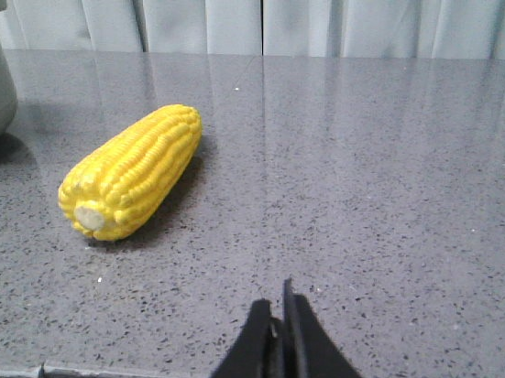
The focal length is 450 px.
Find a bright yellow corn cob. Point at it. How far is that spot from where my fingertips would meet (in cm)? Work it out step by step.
Where the fingertips would meet: pixel (283, 332), depth ≈ 11.7 cm
Bright yellow corn cob: pixel (133, 174), depth ≈ 26.0 cm
Ahead = object depth − fingertip depth = 26.0 − 11.7 = 14.3 cm
Right of the fingertips ≈ -8.3 cm
Down from the fingertips ≈ -5.2 cm
Straight-line distance = √(ahead² + right² + down²) = √(14.3² + (-8.3)² + (-5.2)²) = 17.3 cm
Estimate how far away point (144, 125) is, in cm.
31.3
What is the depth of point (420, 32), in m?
0.71
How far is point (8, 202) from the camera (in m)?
0.31
